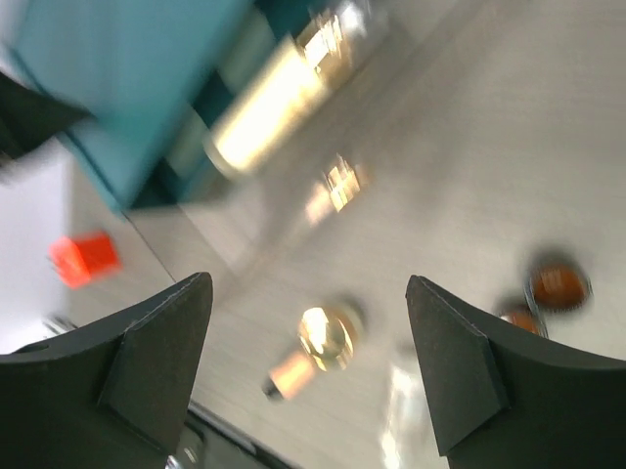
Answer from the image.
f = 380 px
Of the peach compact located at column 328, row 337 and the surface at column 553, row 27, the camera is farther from the peach compact located at column 328, row 337.
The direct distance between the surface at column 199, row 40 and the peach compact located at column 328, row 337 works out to 28 cm.
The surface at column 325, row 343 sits 38 cm from the camera.
